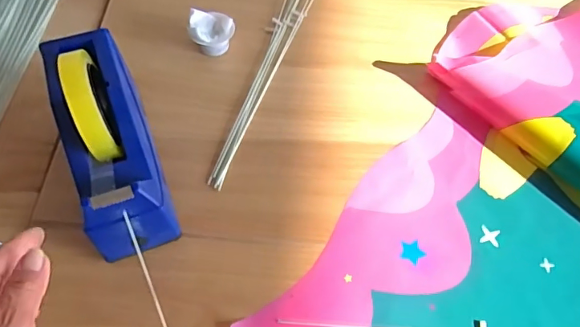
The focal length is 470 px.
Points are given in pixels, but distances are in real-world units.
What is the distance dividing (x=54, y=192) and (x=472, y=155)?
442mm

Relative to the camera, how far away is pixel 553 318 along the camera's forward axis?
16.67 inches

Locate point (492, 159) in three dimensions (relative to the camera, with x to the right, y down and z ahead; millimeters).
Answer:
(228, -5, 516)

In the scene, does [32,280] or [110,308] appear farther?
[110,308]

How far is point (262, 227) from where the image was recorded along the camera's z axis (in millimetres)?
475

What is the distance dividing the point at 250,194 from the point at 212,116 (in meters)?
0.108

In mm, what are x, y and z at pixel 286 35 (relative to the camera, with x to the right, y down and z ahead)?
(-3, -163, 608)

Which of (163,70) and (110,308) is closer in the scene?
(110,308)

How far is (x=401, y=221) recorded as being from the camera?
473 mm

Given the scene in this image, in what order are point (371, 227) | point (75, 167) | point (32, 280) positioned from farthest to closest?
point (371, 227)
point (75, 167)
point (32, 280)

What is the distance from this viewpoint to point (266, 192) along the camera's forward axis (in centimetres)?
49.4

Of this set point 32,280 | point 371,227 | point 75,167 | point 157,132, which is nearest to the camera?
point 32,280

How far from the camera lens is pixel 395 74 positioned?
57.8 centimetres

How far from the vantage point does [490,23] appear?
24.12 inches

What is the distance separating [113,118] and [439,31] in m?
0.426

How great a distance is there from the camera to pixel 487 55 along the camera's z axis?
0.584m

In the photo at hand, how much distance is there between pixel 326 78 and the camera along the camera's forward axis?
576 mm

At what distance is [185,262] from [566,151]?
0.416 metres

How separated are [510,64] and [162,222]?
0.430 meters

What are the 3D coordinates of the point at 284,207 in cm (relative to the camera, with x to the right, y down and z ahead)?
(-0.5, 4.5, 48.6)

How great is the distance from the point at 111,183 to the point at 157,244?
91 mm

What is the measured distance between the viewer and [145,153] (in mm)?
440

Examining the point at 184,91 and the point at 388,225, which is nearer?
the point at 388,225
